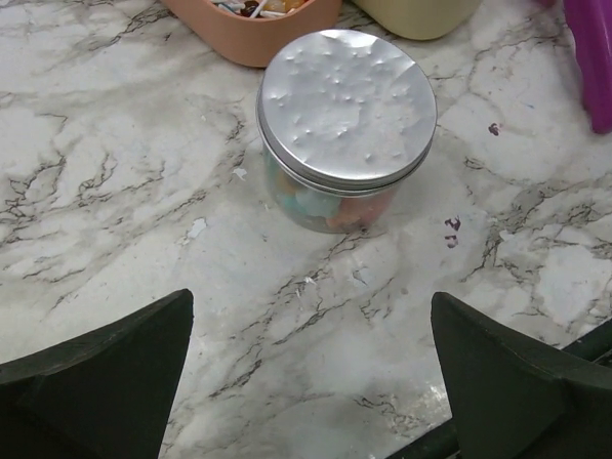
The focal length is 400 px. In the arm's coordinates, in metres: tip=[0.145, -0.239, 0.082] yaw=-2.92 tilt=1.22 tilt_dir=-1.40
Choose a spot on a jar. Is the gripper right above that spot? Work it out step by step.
Jar: pixel (348, 112)
Spot straight below the gripper: (299, 330)
Error right in the image: about 0.016 m
Error up in the image: about 0.089 m
Image right, in the arm's axes = (cos(yaw), sin(yaw)) = (cos(-2.92), sin(-2.92)) = (-0.976, -0.220)
Image up, in the arm's axes = (-sin(yaw), cos(yaw)) = (0.220, -0.976)
Move = error right * image right + error up * image up = 0.016 * (-0.976, -0.220) + 0.089 * (0.220, -0.976) = (0.004, -0.090) m
Goal = tip + move = (0.145, -0.239) + (0.004, -0.090) = (0.149, -0.329) m
Length of the move = sqrt(0.004^2 + (-0.090)^2) = 0.090 m
Lined up (within 0.02 m)? 0.090 >= 0.02, so no
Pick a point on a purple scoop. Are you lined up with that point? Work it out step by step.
Purple scoop: pixel (594, 21)
Spot straight below the gripper: (299, 330)
Error right in the image: about 0.193 m
Error up in the image: about 0.205 m
Image right, in the arm's axes = (cos(yaw), sin(yaw)) = (cos(-2.92), sin(-2.92)) = (-0.976, -0.220)
Image up, in the arm's axes = (-sin(yaw), cos(yaw)) = (0.220, -0.976)
Move = error right * image right + error up * image up = 0.193 * (-0.976, -0.220) + 0.205 * (0.220, -0.976) = (-0.143, -0.243) m
Goal = tip + move = (0.145, -0.239) + (-0.143, -0.243) = (0.002, -0.482) m
Length of the move = sqrt((-0.143)^2 + (-0.243)^2) = 0.282 m
Lined up (within 0.02 m)? 0.282 >= 0.02, so no
